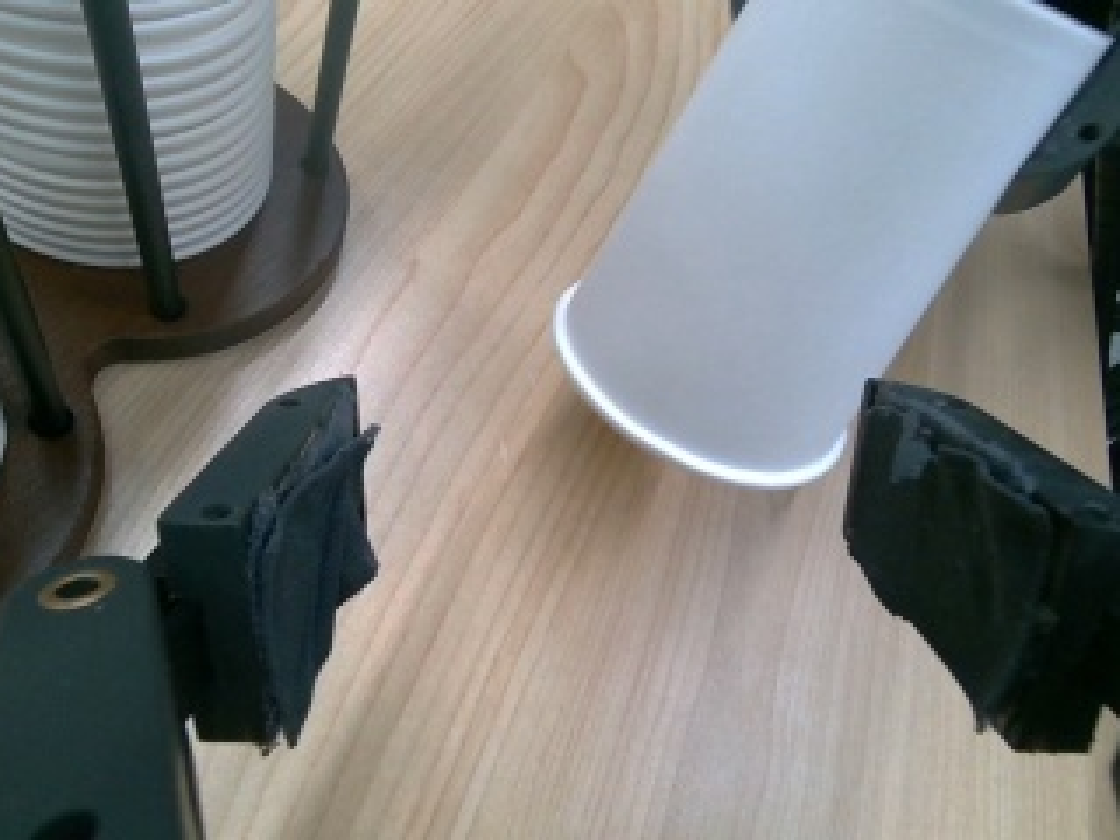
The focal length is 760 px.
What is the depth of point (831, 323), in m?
0.142
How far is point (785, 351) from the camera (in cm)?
14.6
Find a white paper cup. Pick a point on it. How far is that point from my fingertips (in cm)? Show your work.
Where the fingertips would meet: pixel (599, 433), depth ≈ 11.2 cm
White paper cup: pixel (869, 113), depth ≈ 12.5 cm
Forward = object depth − fingertip depth = 12.5 − 11.2 = 1.3 cm
Right of the fingertips ≈ 4.6 cm
Down from the fingertips ≈ -5.2 cm
Total distance = √(forward² + right² + down²) = √(1.3² + 4.6² + (-5.2)²) = 7.1 cm
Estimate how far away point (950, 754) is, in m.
0.201
